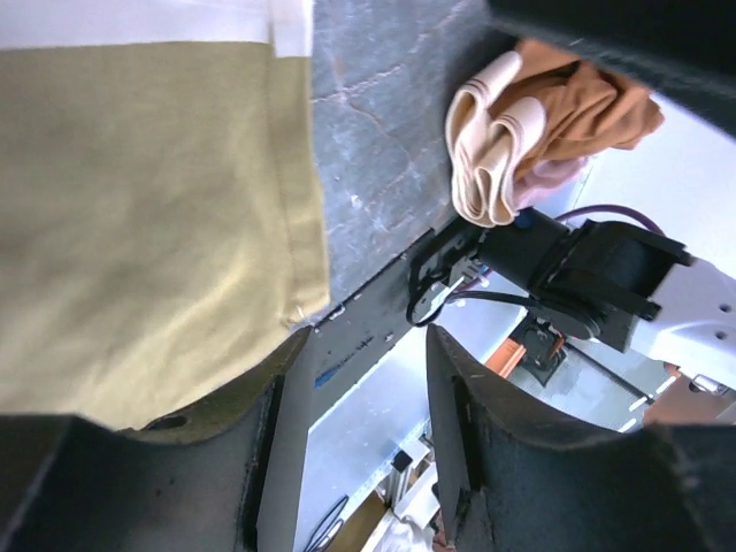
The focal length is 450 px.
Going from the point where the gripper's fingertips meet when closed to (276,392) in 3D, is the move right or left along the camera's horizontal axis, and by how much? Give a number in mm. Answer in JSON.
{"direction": "left", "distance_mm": 18}

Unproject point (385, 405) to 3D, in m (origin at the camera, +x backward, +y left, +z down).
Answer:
(-0.502, -0.013, 0.141)

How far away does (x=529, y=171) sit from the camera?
334mm

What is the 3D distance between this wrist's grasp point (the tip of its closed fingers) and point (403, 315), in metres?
0.227

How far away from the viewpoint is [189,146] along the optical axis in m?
0.130

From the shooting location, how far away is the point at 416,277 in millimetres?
339

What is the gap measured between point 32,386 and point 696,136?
0.642 m

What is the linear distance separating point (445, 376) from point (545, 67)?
25.3cm

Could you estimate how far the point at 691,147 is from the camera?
1.733 ft

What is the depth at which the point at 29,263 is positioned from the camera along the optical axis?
0.370 ft

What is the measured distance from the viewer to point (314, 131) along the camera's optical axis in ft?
0.597

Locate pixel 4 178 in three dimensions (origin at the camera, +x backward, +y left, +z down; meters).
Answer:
(-0.101, 0.084, -0.022)

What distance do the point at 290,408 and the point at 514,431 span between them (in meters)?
0.050

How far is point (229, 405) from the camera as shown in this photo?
8.3cm

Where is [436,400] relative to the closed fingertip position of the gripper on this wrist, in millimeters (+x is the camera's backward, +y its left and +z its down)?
(39, -17, 11)

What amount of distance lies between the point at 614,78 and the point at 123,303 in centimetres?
31.9

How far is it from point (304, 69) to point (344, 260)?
0.133 metres

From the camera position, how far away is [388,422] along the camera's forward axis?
21.81 inches

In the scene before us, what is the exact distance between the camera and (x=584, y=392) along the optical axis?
13.876 ft

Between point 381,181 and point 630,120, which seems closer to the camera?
point 381,181

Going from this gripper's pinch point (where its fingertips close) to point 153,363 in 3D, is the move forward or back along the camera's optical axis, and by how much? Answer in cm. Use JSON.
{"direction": "forward", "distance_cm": 2.2}

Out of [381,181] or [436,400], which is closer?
[436,400]

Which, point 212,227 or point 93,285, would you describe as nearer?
point 93,285

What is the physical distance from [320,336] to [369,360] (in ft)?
0.316

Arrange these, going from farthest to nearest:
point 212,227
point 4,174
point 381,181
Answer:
point 381,181, point 212,227, point 4,174

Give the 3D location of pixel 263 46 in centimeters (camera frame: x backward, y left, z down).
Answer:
(-12.9, 3.2, -6.7)

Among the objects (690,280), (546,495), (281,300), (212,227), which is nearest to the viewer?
(546,495)
